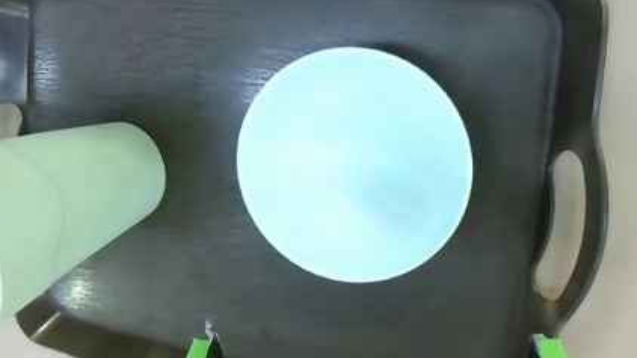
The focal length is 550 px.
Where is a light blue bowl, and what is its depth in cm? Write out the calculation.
Location: (356, 157)
Endpoints: (237, 165), (471, 165)
Size in pixels = 471 - 237 = 234 px
True size ≈ 11.3 cm
Distance from the camera = focal length * true size / size in pixels = 550 * 11.3 / 234 = 26.6 cm
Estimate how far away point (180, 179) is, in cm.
33.4
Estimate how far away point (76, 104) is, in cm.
33.4
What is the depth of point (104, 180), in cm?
26.2
